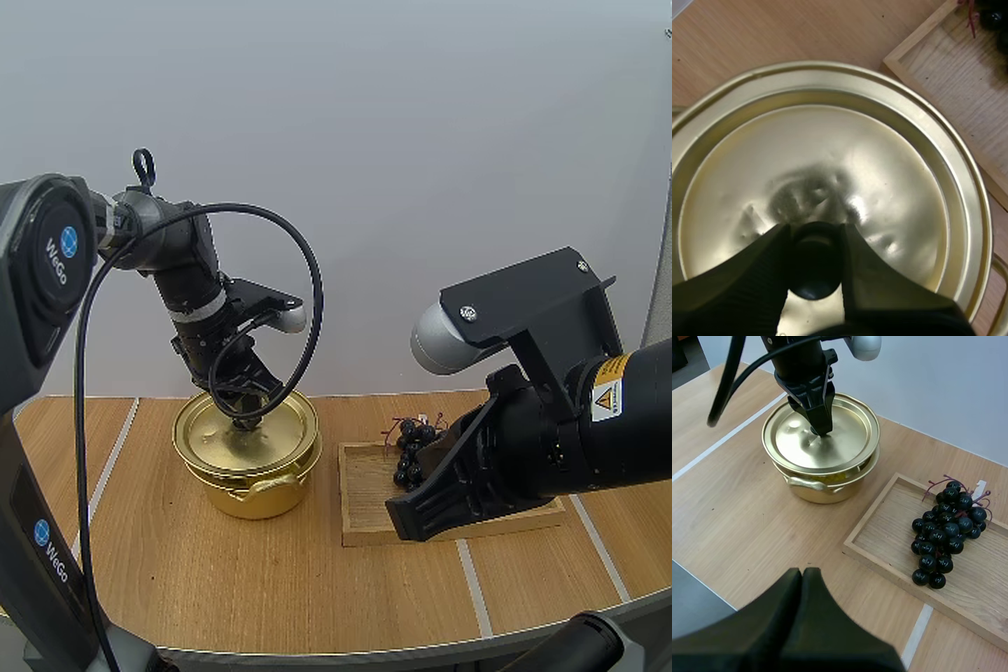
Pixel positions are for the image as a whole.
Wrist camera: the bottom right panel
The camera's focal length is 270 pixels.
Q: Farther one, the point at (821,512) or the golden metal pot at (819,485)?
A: point at (821,512)
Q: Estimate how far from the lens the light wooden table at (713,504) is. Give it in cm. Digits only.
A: 42.4
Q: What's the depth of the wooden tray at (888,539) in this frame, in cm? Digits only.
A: 38.8
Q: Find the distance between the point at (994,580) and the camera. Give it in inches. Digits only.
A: 14.1
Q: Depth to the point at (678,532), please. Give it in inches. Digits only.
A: 15.4
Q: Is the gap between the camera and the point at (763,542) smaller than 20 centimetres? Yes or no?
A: No.
